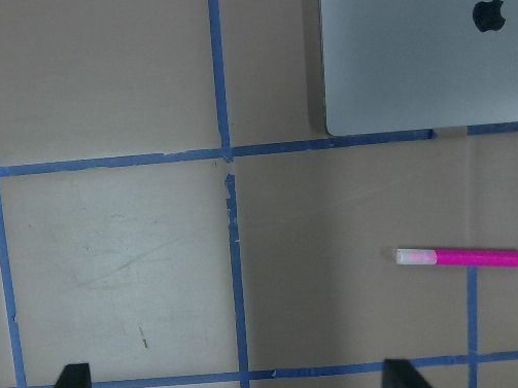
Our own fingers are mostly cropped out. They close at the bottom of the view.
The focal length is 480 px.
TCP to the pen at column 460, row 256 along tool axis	13 in
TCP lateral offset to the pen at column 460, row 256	10 in right
